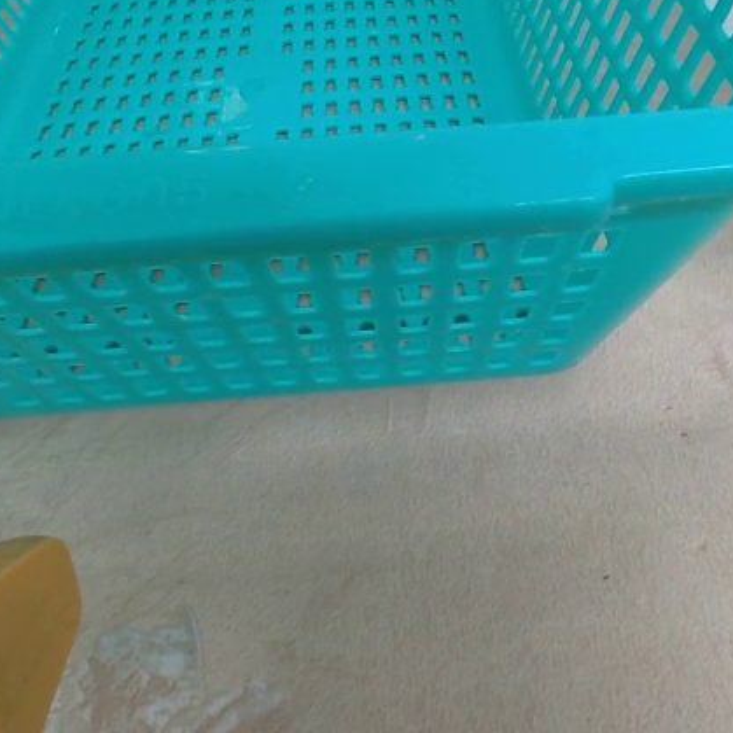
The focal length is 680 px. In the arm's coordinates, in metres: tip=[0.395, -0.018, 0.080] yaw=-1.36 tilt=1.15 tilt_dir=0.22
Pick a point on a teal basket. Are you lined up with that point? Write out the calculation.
Teal basket: at (375, 184)
Where the gripper would land if lowered vertically: (414, 667)
Error right in the picture ≈ -0.003 m
Error up in the picture ≈ 0.031 m
Picture right, in the arm's axes = (cos(yaw), sin(yaw)) = (cos(-1.36), sin(-1.36)) = (0.209, -0.978)
Picture up, in the arm's axes = (-sin(yaw), cos(yaw)) = (0.978, 0.209)
Move = error right × picture right + error up × picture up = -0.003 × (0.209, -0.978) + 0.031 × (0.978, 0.209) = (0.030, 0.009) m
Target = tip + move = (0.395, -0.018) + (0.030, 0.009) = (0.425, -0.009) m
Length of the move = √(0.030² + 0.009²) = 0.031 m
Lined up (within 0.02 m)? 0.031 ≥ 0.02, so no
